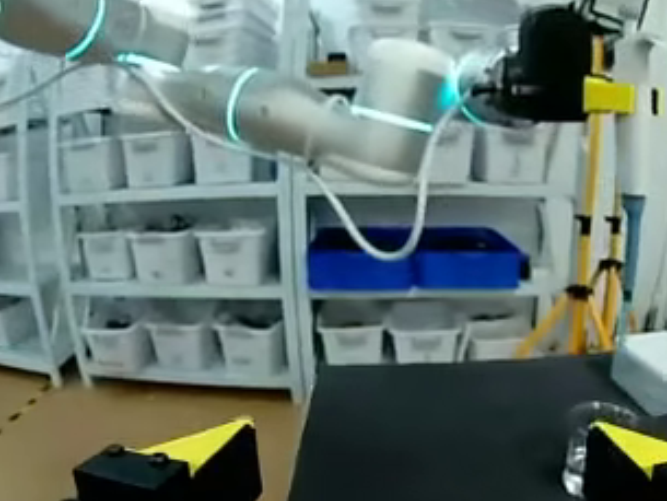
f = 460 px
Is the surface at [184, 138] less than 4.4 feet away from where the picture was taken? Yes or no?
No.
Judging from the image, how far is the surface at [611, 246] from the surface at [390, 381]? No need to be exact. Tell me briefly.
The straight-line distance between the surface at [611, 246] and the surface at [390, 381] is 5 feet.
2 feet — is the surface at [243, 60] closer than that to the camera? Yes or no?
No.
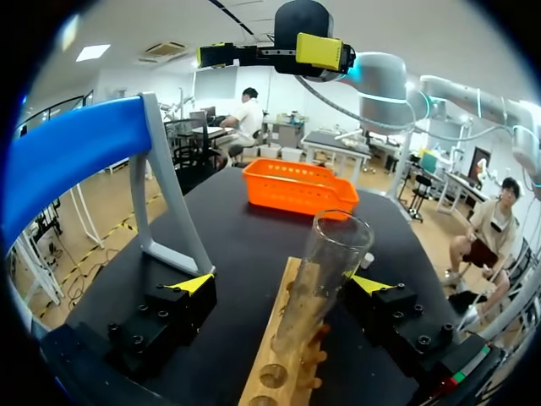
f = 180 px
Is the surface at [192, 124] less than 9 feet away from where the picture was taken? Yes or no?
Yes.
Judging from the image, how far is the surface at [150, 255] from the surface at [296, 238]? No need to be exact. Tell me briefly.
The straight-line distance between the surface at [150, 255] and the surface at [296, 238] is 1 foot.
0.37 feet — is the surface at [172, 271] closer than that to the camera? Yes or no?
No.
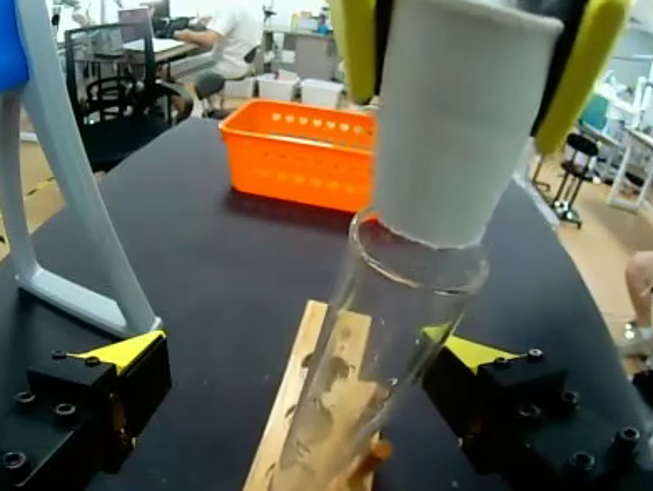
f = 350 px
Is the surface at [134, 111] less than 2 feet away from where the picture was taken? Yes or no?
No.
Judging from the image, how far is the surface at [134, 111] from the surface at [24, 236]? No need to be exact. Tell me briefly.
The straight-line distance between the surface at [134, 111] and the surface at [24, 236] is 5 feet.
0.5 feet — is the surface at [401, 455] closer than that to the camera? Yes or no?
No.
